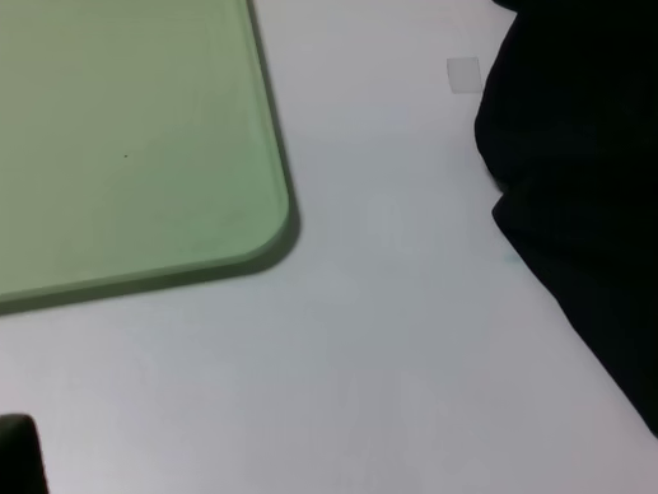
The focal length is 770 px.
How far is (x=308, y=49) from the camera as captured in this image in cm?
47.9

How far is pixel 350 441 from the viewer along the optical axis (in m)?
0.35

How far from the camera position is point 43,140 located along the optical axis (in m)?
0.43

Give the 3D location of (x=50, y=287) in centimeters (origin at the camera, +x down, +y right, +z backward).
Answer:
(2.0, -13.8, -38.5)

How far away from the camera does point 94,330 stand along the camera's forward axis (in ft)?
1.25

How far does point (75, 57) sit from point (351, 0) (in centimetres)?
17.5

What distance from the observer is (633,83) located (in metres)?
0.42

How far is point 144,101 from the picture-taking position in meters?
0.45

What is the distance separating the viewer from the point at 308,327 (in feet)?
1.25

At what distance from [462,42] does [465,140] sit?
0.08 metres

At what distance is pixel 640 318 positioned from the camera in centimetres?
38.5

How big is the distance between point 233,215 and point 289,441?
0.407ft

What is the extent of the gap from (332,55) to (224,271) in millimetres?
163

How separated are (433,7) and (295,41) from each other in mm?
93

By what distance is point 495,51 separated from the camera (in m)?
0.48

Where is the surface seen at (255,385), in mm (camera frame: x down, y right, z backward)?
(66, -35, -366)

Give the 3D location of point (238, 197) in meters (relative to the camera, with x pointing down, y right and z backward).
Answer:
(-0.026, -0.048, -0.415)

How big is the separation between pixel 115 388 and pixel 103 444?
0.088 ft
